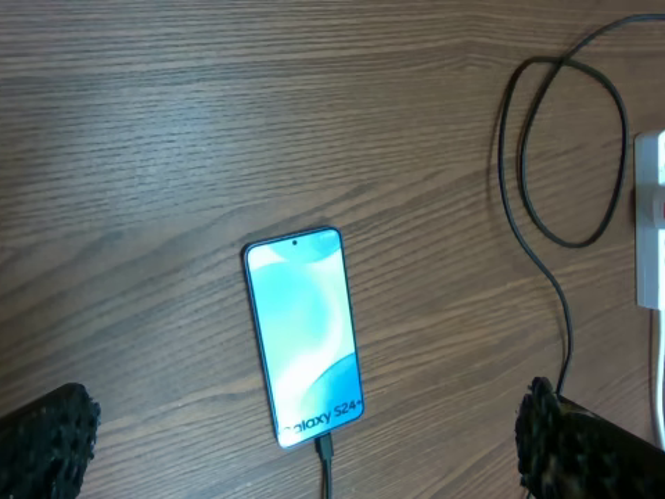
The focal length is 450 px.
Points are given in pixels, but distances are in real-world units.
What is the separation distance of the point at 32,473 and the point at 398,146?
12.82 inches

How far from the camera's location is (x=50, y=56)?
240mm

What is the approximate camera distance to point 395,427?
15.54 inches

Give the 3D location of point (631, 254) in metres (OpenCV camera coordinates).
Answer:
(0.348, 0.006, 0.537)

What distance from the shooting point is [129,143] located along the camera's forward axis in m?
0.265

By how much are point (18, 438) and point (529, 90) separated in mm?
458

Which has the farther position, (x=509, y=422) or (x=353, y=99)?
(x=509, y=422)

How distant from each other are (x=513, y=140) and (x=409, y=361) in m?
0.222

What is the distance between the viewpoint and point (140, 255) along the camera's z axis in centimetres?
27.6

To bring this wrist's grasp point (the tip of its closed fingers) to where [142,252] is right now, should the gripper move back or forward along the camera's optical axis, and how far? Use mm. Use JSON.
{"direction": "forward", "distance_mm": 181}

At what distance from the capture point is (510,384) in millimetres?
462

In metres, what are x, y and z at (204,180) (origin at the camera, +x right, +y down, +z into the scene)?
(-0.083, -0.044, 0.289)

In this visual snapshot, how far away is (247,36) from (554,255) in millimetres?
365

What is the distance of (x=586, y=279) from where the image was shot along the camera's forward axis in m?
0.502

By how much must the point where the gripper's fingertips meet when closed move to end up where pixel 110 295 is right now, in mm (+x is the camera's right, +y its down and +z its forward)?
(-131, -5, 175)

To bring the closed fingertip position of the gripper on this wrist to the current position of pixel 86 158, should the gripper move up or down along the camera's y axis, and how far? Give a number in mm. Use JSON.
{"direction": "up", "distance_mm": 87}

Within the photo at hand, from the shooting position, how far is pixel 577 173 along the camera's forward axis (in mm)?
471

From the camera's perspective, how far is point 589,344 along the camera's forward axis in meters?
0.520

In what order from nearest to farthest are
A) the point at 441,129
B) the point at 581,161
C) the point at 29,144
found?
the point at 29,144 < the point at 441,129 < the point at 581,161

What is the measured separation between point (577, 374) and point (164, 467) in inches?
17.52

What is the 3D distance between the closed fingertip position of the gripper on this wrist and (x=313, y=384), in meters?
0.253

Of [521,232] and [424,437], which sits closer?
[424,437]

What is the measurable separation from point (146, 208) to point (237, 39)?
124mm

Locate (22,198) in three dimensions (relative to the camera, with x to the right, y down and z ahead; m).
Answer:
(-0.173, -0.028, 0.242)

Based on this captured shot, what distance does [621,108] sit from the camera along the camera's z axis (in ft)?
1.611

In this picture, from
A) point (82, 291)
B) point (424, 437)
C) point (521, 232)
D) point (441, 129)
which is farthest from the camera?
point (521, 232)

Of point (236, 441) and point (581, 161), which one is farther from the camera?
point (581, 161)
